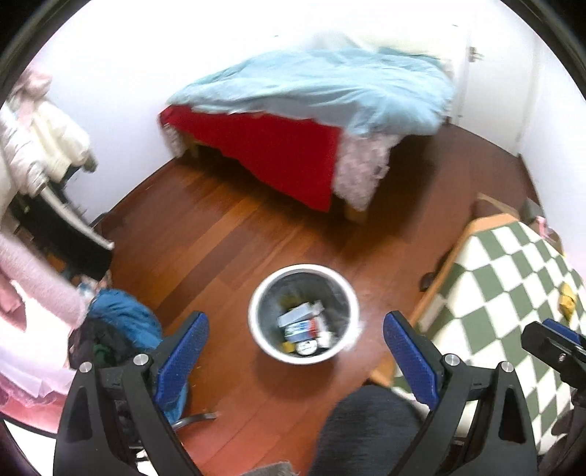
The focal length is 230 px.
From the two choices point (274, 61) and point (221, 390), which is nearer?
point (221, 390)

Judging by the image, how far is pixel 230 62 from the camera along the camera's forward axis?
1.330 metres

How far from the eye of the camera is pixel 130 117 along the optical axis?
1010mm

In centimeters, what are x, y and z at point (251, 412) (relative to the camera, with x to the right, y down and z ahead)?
(-13.8, 51.5, 56.2)

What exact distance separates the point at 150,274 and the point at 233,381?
2.127 ft

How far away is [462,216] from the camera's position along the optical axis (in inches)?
37.62

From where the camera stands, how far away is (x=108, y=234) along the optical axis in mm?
1128

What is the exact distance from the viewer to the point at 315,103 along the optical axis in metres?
0.594

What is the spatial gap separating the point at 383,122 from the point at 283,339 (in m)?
0.666

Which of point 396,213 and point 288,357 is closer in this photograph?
point 288,357

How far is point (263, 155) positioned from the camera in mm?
935

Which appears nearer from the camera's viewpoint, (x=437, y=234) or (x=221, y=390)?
(x=221, y=390)

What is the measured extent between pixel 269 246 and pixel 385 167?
0.558 metres

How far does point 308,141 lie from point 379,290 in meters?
0.601

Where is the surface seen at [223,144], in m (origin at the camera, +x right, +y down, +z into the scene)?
(-0.385, -0.560, 1.070)

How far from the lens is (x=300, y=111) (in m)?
0.654

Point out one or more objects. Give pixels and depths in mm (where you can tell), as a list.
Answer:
- white round trash bin (256, 325): 474 mm
- bed (293, 146): 801 mm
- small yellow scrap (567, 300)

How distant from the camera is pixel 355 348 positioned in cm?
66.6
